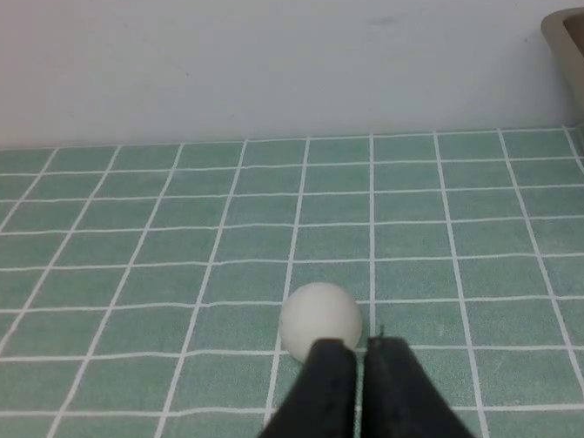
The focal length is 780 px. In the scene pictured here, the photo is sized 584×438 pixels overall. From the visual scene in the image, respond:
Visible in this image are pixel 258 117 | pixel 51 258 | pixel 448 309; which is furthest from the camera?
pixel 258 117

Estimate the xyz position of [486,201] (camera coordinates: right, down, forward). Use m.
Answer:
(0.117, -0.010, 0.465)

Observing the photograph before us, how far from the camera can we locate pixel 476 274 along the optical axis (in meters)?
0.407

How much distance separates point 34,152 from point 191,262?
19.4 cm

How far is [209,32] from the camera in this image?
52.8 centimetres

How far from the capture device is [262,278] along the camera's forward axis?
1.375 ft

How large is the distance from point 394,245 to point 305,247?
0.164 feet

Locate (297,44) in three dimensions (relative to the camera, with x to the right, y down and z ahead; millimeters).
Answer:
(4, -118, 531)

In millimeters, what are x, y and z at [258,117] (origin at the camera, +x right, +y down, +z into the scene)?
(-23, -73, 559)

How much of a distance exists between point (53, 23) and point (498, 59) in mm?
300

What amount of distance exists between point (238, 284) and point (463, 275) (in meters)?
0.118

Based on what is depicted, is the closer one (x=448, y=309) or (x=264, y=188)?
(x=448, y=309)

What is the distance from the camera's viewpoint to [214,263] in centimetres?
43.3

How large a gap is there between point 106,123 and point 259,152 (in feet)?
0.370

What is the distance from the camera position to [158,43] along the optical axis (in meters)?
0.532

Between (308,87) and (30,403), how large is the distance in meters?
0.288

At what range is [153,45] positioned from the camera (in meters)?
0.534

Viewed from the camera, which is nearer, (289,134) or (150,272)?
(150,272)

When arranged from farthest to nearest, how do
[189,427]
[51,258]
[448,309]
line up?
[51,258] → [448,309] → [189,427]

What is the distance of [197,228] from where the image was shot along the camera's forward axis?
46.5cm

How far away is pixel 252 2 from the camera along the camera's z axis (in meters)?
0.517

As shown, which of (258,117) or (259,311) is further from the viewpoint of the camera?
(258,117)

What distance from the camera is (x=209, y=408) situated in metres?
0.341
